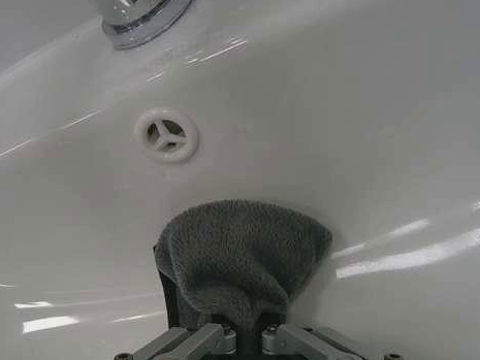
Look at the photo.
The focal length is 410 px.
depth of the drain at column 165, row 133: 7 in.
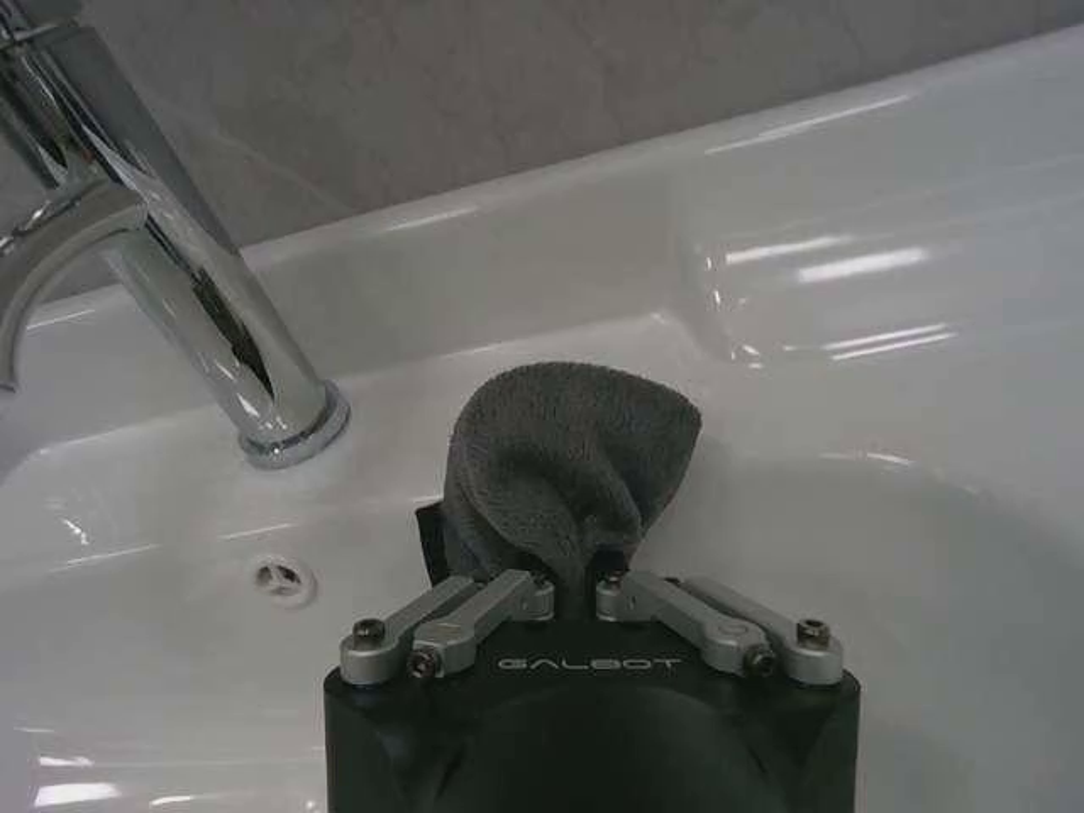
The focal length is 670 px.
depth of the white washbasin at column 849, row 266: 10 in.
